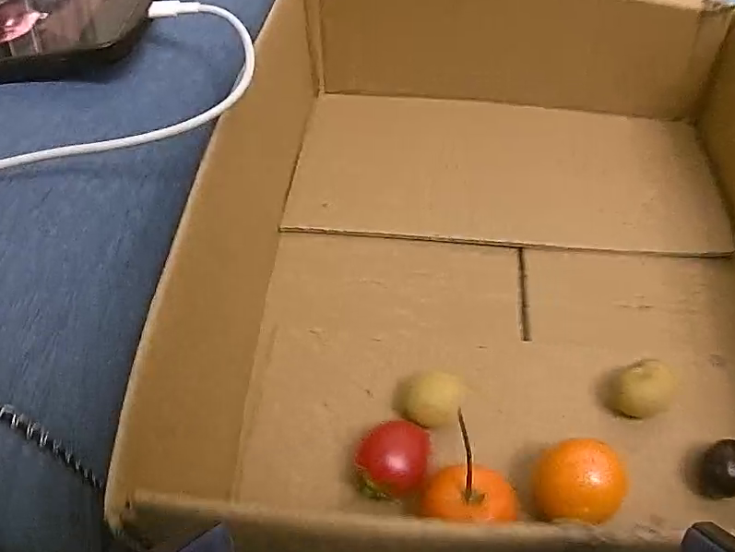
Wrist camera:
(1) To push the phone away from the red fruit at (389,460), should I put my hand on the right or left side of the phone, as seen from the camera?
Solution: right
(2) To place a cup beside the red fruit at (389,460) on the side away from the phone, should it go left or right of the red fruit at (389,460) in the image?
Solution: right
(3) Going from the top of the image toward the bottom, which do you get to later: the phone or the red fruit at (389,460)?
Solution: the red fruit
